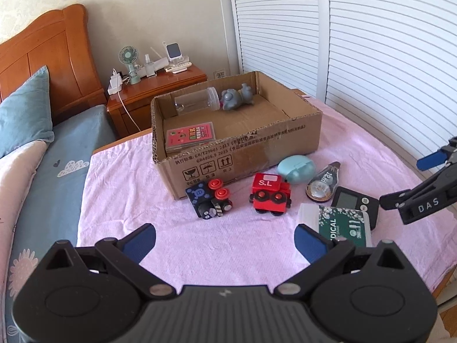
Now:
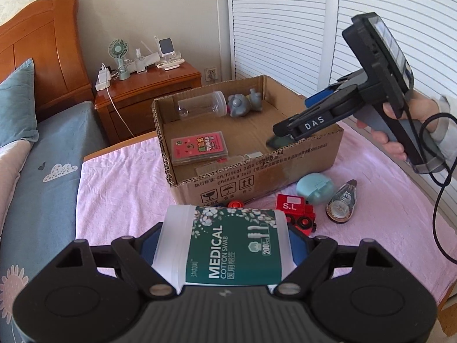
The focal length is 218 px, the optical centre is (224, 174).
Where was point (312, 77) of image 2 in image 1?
[312, 73]
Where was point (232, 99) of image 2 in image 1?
[224, 93]
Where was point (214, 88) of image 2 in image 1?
[208, 85]
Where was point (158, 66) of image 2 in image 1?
[166, 70]
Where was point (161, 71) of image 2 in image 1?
[170, 74]
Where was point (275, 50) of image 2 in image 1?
[278, 49]
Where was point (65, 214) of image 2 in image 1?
[75, 203]
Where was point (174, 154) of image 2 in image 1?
[168, 142]
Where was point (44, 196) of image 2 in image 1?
[58, 189]
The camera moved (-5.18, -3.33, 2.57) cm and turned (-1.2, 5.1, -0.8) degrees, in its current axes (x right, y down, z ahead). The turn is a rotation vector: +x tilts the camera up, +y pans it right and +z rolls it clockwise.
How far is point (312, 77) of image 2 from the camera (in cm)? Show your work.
Match in image 1: (312, 73)
Lens distortion: too large to triangulate
Depth ≈ 72.8 cm
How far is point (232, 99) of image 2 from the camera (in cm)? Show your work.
Match in image 1: (224, 93)
Lens distortion: small
With the camera's turn undone = (224, 93) rotated by (1.2, -5.1, 0.8) degrees = (206, 87)
Disparity in x = 206 - 232 = -26 px
Pixels from centre = 206 - 224 = -18 px
Depth = (focal length × move right - pixels from centre × move ahead) / disparity = (218 × (-5.18) - (-18) × 2.57) / (-26) = (-1129.24 - (-46.26)) / (-26) = -1082.98 / (-26) = 41.7 cm
